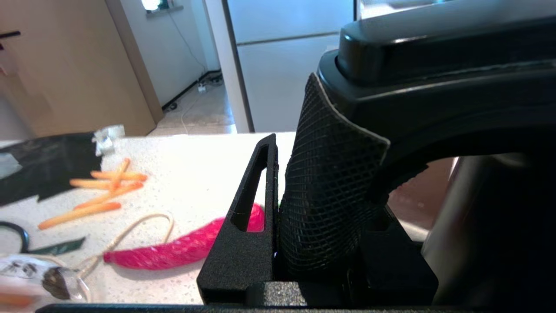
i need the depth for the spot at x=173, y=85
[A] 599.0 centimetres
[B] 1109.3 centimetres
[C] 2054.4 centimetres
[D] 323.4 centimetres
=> D
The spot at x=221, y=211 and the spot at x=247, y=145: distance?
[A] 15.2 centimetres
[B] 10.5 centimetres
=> A
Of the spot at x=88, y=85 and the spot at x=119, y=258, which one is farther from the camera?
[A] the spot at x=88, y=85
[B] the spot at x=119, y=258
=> A
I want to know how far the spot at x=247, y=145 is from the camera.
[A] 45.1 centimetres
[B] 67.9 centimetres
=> A
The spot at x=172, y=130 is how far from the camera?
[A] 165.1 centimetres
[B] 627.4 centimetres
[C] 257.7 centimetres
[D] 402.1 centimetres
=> C
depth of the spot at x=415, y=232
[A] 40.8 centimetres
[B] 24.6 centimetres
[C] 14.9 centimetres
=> B
